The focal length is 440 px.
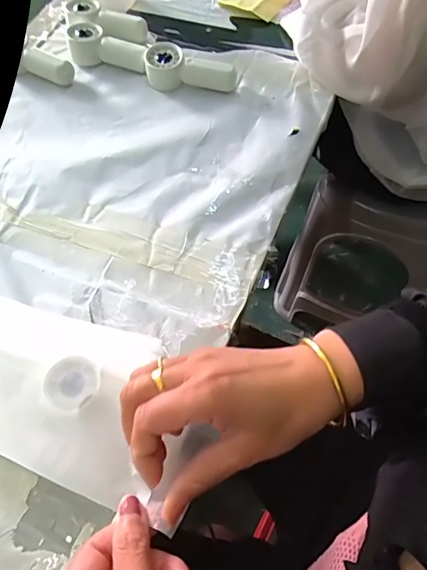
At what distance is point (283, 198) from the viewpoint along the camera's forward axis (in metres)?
0.456

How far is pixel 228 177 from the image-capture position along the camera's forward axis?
1.547 ft

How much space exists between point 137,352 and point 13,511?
5.64 inches

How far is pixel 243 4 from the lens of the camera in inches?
24.36

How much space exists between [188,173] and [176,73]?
0.148 metres

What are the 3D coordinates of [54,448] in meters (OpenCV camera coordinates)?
(-0.110, 0.113, 0.306)

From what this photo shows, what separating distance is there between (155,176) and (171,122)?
0.284ft

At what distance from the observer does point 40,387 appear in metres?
0.328

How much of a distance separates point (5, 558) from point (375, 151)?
65.6 cm

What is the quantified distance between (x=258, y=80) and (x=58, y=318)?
1.243 feet

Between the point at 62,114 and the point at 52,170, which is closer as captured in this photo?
the point at 52,170

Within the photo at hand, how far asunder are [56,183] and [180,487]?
33.8cm

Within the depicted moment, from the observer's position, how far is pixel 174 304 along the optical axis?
0.399 m

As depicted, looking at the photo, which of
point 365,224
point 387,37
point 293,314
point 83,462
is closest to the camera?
point 83,462

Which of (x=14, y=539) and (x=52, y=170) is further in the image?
(x=52, y=170)

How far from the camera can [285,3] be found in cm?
63.6

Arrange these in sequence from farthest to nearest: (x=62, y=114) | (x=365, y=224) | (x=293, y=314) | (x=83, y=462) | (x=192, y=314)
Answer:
(x=293, y=314) > (x=365, y=224) > (x=62, y=114) > (x=192, y=314) > (x=83, y=462)

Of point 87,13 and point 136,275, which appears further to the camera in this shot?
point 87,13

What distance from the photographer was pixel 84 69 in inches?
22.42

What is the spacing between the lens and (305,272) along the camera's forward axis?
3.328 feet

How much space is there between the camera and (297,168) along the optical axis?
0.472m

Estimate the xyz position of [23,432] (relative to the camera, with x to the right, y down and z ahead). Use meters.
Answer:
(-0.135, 0.104, 0.313)

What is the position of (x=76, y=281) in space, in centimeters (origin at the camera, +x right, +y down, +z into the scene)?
(-12.8, -0.3, 41.2)
